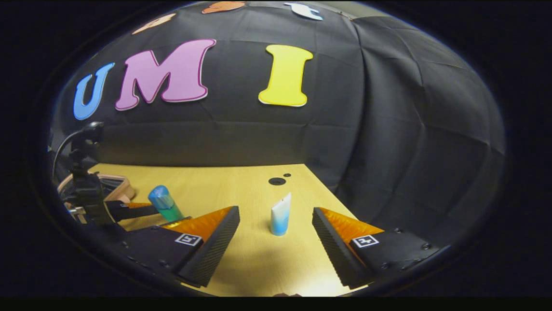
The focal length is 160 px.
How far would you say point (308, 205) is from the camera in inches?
13.60

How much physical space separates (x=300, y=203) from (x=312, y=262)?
0.182 meters

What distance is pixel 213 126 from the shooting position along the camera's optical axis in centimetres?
45.2

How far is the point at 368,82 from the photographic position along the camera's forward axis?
1.718ft

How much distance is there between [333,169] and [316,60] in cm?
53.1

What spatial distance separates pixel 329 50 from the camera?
42.0 cm

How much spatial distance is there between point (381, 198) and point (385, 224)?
5.85 inches

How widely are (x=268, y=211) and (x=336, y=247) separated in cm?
25.9

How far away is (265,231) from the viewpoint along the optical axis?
0.846 feet

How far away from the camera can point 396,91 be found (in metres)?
0.450

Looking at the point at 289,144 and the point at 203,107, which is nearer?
the point at 203,107

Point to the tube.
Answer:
[280,216]

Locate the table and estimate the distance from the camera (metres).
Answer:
(235,188), 0.412 metres

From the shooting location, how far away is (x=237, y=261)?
0.181 meters

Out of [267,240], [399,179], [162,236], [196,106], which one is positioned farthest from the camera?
[399,179]

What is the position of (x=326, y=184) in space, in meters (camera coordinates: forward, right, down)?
(0.706, 0.244, 0.161)

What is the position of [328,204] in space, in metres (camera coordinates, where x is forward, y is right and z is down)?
(0.350, 0.131, 0.138)

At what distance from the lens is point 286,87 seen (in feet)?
1.479

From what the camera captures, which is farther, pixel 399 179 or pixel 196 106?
pixel 399 179
